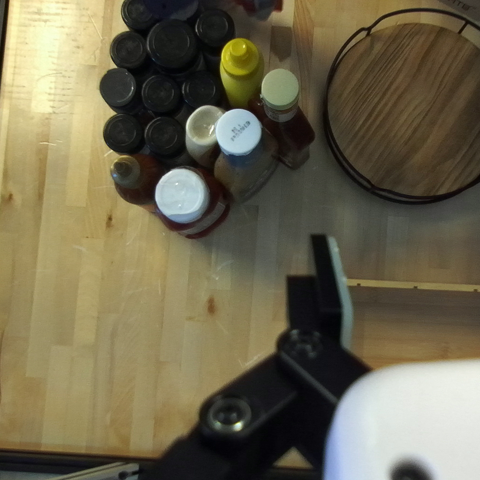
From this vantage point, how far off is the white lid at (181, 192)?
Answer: Roughly 49.4 centimeters.
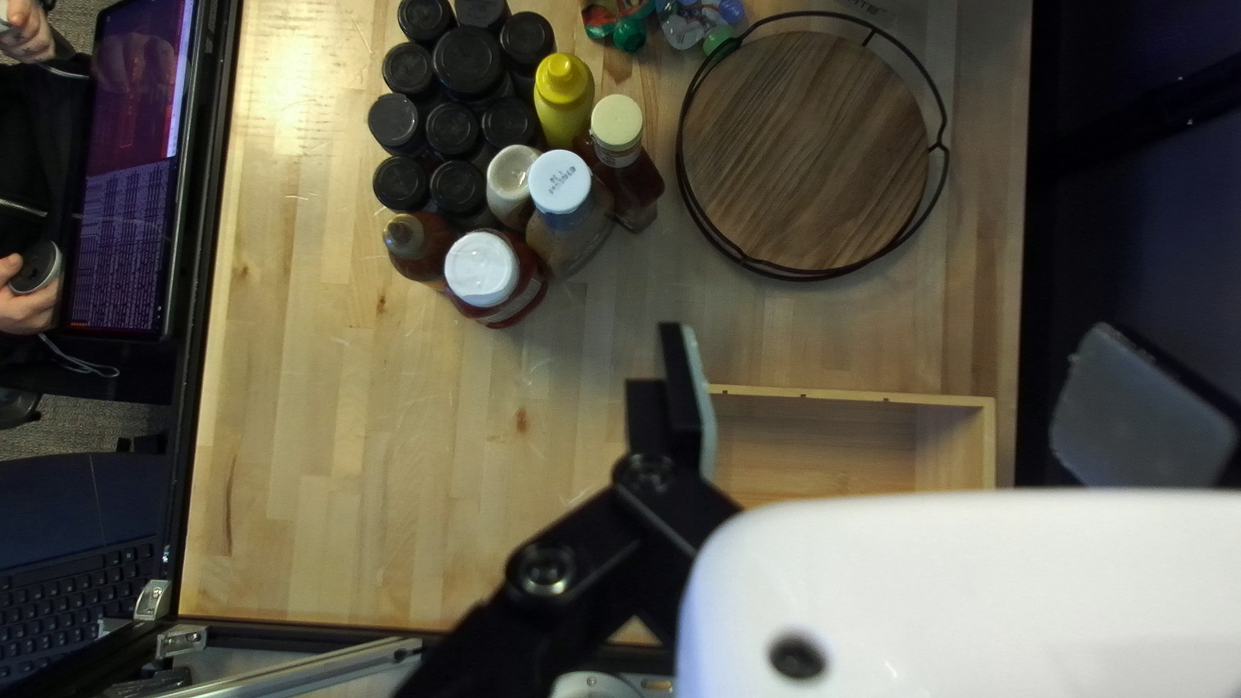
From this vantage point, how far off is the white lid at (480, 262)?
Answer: Roughly 49.4 centimeters.
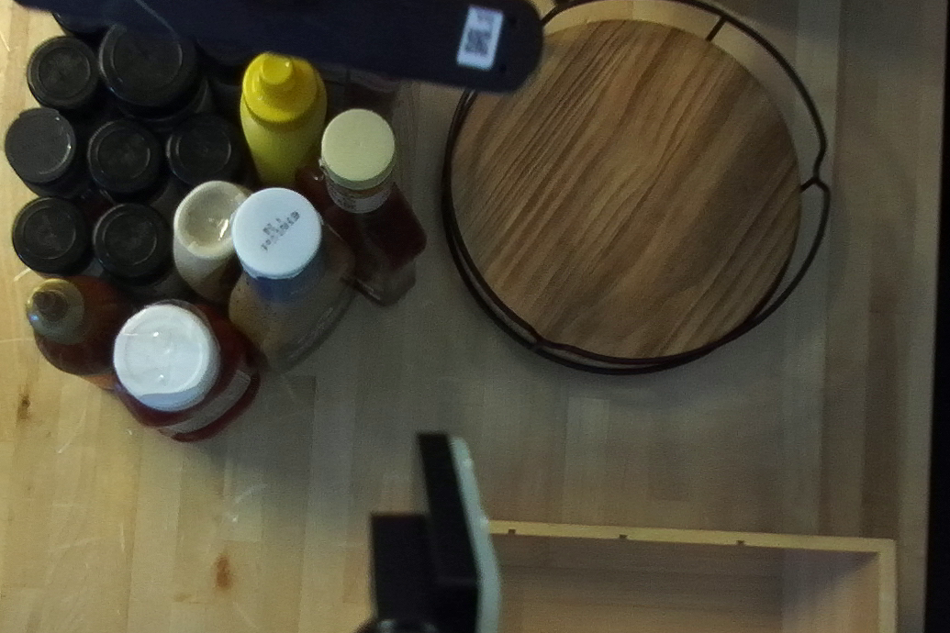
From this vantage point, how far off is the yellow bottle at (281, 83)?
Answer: Roughly 49.8 centimeters.
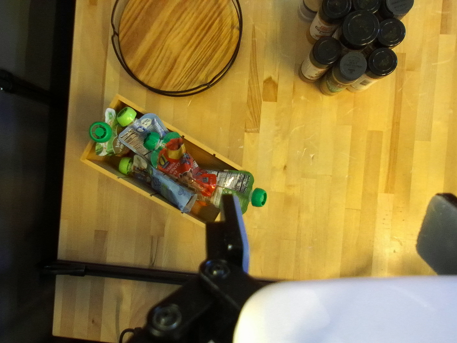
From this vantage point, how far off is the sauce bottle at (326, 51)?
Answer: Roughly 52.1 centimeters.
